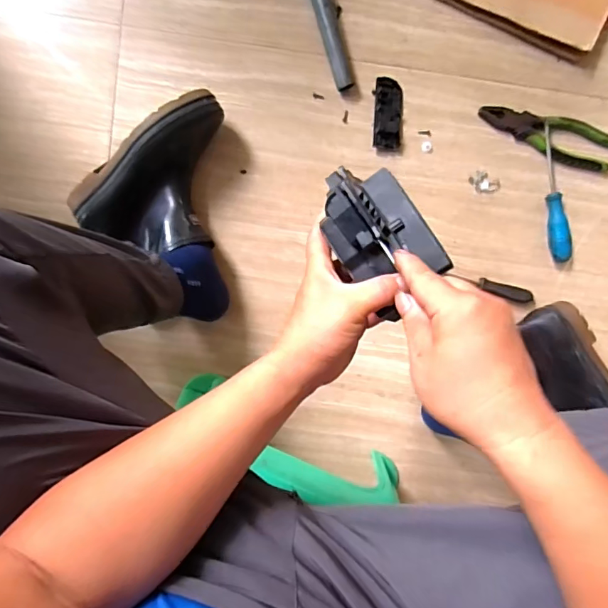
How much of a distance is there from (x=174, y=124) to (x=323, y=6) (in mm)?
259

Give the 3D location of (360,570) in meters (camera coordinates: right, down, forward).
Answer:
(0.045, 0.216, 0.359)

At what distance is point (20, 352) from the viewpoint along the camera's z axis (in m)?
0.296

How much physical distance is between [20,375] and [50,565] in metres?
0.119

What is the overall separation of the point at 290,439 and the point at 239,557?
0.364 metres

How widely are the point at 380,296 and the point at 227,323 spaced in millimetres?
382

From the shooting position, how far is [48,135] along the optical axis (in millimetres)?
669

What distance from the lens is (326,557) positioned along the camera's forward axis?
0.356m

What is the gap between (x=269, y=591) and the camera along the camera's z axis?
0.310 m

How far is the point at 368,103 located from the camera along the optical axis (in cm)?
67.4

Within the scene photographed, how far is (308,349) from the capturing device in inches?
13.42

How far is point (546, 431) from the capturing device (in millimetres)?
263

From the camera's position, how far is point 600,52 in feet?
2.238

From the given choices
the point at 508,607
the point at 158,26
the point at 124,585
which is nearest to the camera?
the point at 124,585

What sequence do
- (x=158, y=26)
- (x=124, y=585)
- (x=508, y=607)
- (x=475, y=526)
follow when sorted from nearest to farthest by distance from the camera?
(x=124, y=585), (x=508, y=607), (x=475, y=526), (x=158, y=26)

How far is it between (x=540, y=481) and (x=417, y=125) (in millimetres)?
560

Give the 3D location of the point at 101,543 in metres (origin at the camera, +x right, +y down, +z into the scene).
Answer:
(-0.125, 0.148, 0.267)

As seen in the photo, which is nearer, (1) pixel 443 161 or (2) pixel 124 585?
(2) pixel 124 585

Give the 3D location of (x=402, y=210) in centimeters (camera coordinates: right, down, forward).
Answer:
(7.8, -7.4, 37.5)

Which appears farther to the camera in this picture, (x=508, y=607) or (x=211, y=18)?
(x=211, y=18)

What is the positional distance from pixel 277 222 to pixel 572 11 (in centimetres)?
48.3

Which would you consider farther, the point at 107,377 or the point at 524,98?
the point at 524,98

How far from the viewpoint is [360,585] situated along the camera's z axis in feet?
1.147
